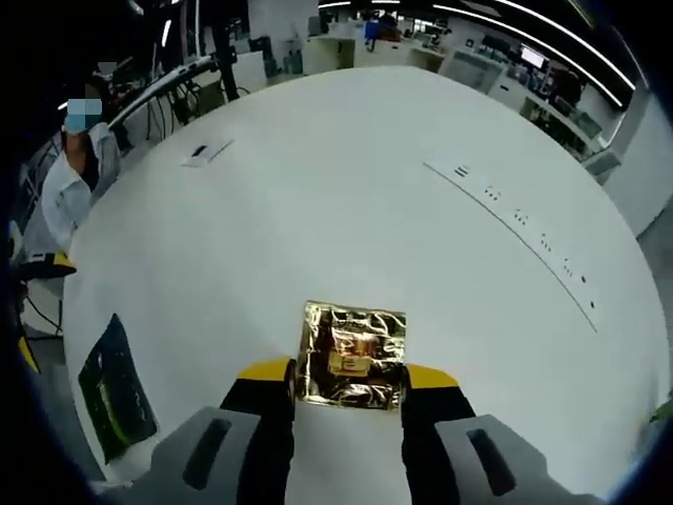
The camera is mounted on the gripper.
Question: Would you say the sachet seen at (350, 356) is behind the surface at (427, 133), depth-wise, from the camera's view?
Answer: No.

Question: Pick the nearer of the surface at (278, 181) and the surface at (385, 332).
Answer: The surface at (385, 332).

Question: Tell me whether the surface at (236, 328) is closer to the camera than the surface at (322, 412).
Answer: No.

